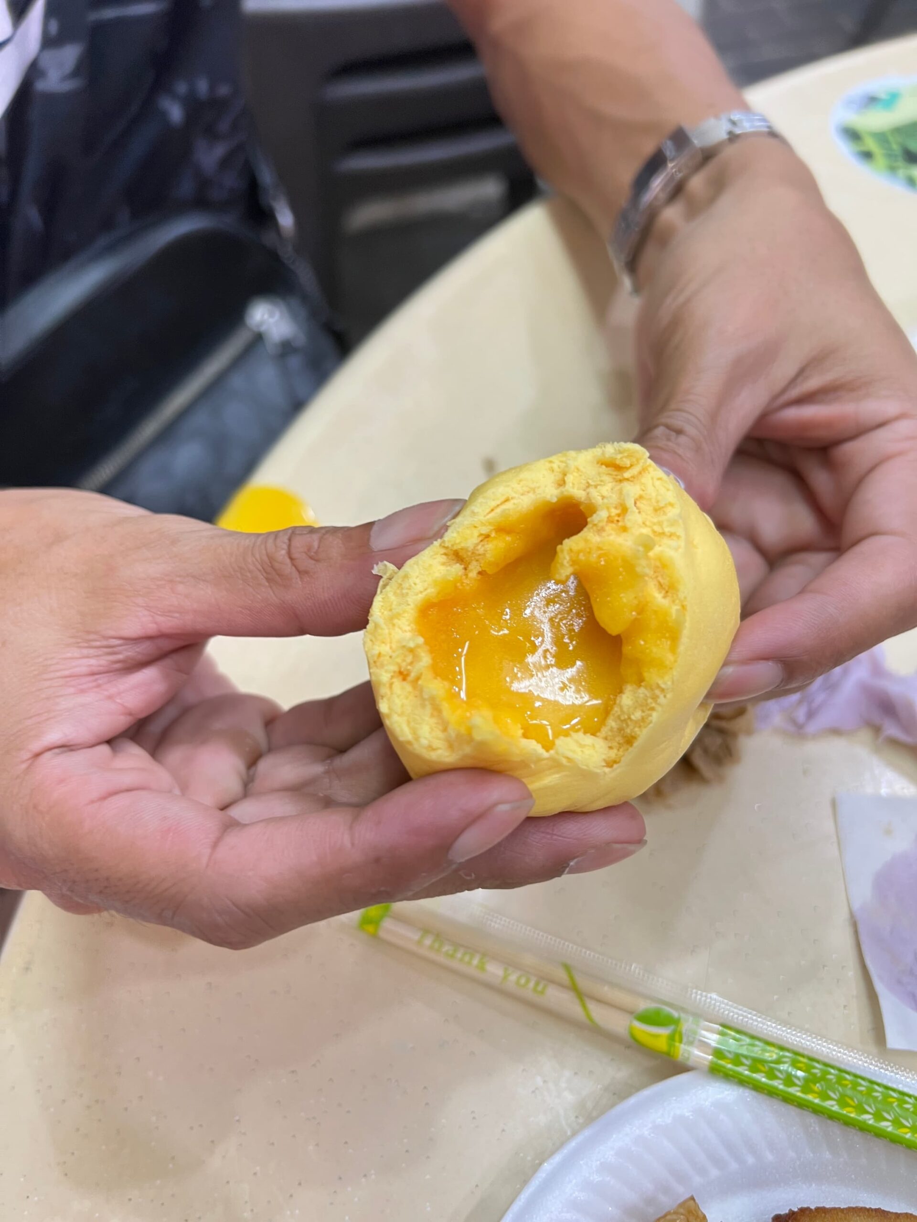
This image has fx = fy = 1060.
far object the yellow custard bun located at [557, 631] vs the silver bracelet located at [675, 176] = silver bracelet
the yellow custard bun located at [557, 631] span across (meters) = 0.07
